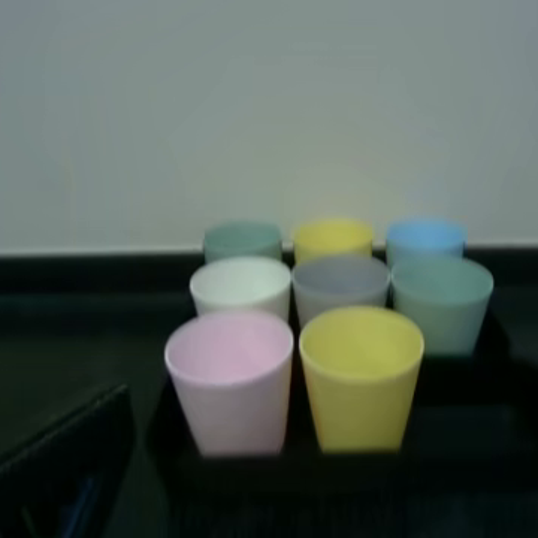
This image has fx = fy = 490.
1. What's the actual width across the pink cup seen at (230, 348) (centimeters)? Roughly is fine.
Approx. 6 centimeters
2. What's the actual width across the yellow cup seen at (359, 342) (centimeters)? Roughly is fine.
Approx. 6 centimeters
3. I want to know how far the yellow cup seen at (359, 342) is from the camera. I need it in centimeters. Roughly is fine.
Approx. 32 centimeters
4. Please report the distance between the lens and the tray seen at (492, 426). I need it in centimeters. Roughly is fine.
Approx. 35 centimeters
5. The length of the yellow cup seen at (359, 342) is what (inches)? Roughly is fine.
Approx. 4 inches
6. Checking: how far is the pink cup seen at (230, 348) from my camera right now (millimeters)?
Approx. 314 millimeters
